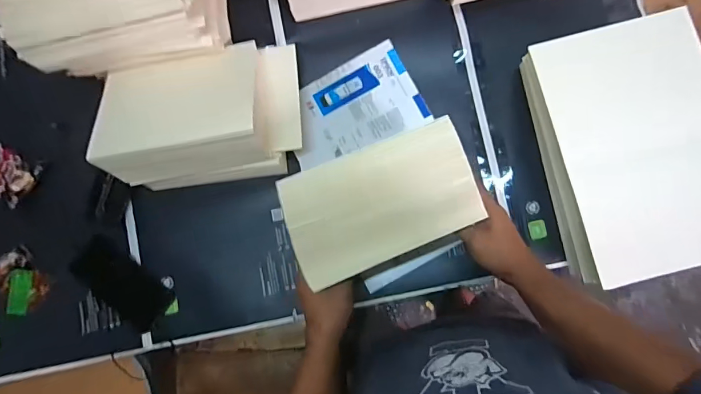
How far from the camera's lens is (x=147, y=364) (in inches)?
34.29

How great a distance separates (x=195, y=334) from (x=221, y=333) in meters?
0.04

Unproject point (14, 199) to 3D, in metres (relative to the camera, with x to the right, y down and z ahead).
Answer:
(-0.511, 0.005, 0.664)

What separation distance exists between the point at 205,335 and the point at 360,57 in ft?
1.62

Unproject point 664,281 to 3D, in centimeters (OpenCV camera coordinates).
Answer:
(104.4, 28.2, 126.6)

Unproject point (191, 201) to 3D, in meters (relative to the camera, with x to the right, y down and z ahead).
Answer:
(-0.248, 0.008, 0.664)

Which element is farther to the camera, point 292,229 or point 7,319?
point 7,319

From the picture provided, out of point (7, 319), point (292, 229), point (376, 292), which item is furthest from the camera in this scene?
point (7, 319)

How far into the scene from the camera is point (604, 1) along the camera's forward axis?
616 mm

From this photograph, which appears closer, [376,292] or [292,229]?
[292,229]

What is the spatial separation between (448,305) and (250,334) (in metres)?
0.76

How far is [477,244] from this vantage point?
0.46 metres

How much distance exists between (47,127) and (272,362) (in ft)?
1.78

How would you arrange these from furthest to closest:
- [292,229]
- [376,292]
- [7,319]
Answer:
[7,319] > [376,292] > [292,229]

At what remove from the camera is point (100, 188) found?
662 mm

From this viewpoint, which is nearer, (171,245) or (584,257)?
(584,257)

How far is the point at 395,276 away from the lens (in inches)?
23.95

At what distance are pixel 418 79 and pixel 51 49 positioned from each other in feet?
1.65

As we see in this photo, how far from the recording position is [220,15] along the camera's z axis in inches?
23.49

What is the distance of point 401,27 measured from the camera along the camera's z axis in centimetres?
64.9

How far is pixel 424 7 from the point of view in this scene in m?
0.64

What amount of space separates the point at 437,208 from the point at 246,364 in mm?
524

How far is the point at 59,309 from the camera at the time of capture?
0.66 metres
